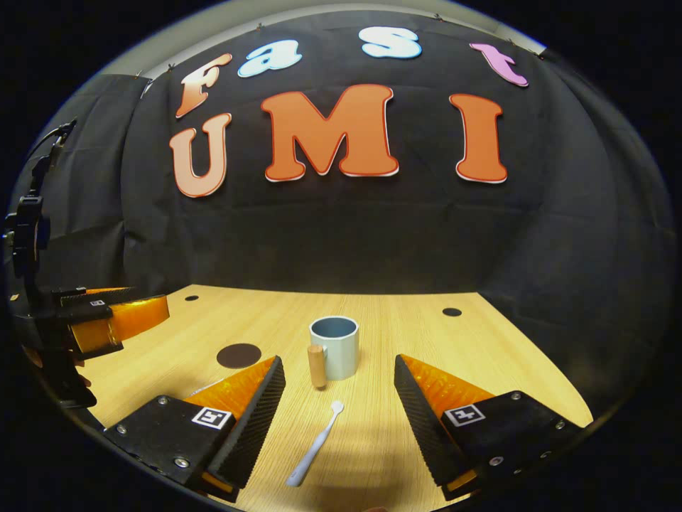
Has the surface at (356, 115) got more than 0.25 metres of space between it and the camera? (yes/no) Yes
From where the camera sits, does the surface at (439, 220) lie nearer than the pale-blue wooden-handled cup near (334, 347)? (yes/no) No
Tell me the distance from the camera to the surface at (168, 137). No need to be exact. About 0.56 metres
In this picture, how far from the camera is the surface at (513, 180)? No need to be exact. About 0.49 metres
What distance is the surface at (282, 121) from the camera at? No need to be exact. About 0.52 metres
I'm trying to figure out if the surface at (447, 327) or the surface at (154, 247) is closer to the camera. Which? The surface at (447, 327)
